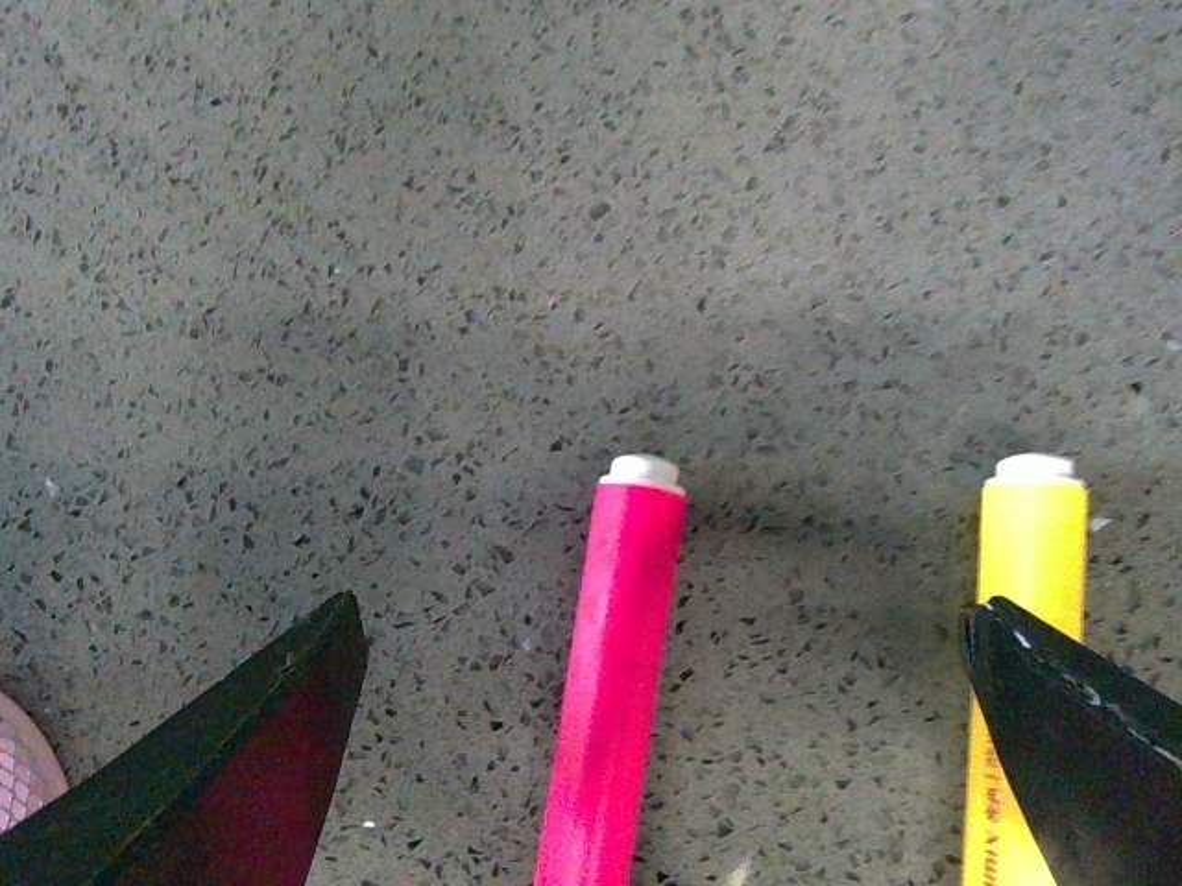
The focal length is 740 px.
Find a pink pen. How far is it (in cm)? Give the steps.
Position in the image: (638, 515)
Edge pixels: (569, 667), (659, 681)
Size in the image = sqrt((659 - 569)**2 + (681 - 667)**2) = 91 px
Actual size ~ 1.5 cm
Distance = focal length * actual size / size in the image = 740 * 1.5 / 91 = 12.2 cm
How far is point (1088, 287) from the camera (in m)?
0.130
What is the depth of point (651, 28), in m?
0.146
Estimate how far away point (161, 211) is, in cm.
15.1
